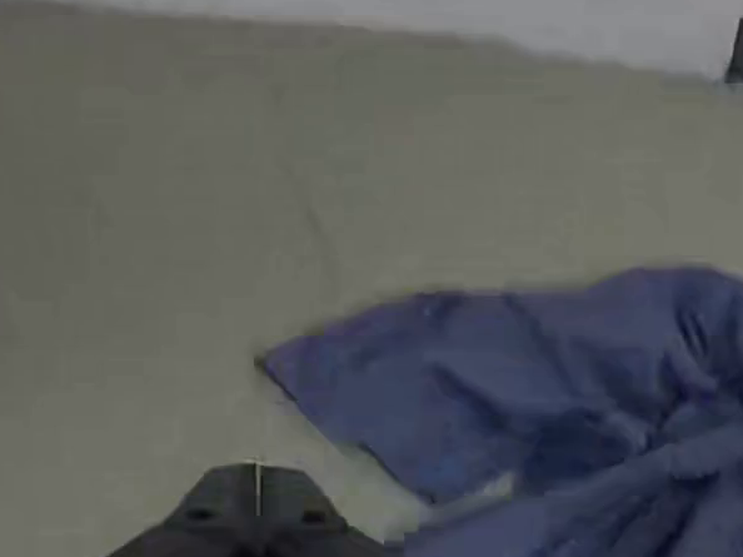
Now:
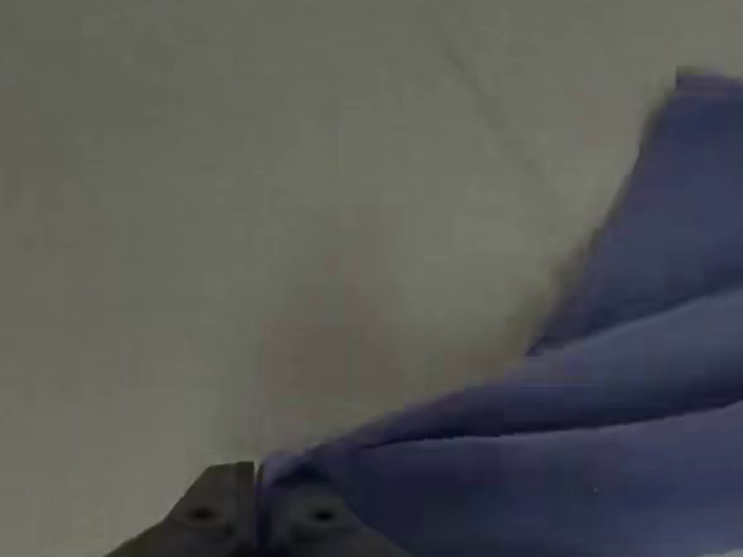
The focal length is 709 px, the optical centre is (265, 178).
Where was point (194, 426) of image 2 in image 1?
[89, 315]
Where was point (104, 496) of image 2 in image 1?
[25, 341]
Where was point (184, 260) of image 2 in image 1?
[99, 238]
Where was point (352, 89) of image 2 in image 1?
[227, 171]
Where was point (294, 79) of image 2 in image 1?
[191, 160]
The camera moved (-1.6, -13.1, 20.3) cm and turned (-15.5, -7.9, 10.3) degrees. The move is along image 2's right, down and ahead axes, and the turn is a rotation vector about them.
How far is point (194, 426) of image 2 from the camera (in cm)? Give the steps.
Match in image 1: (89, 315)
Lens distortion: too large to triangulate
Estimated depth: about 29.7 cm
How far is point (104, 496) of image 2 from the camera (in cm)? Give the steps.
Match in image 1: (25, 341)
Lens distortion: too large to triangulate
Estimated depth: about 27.8 cm
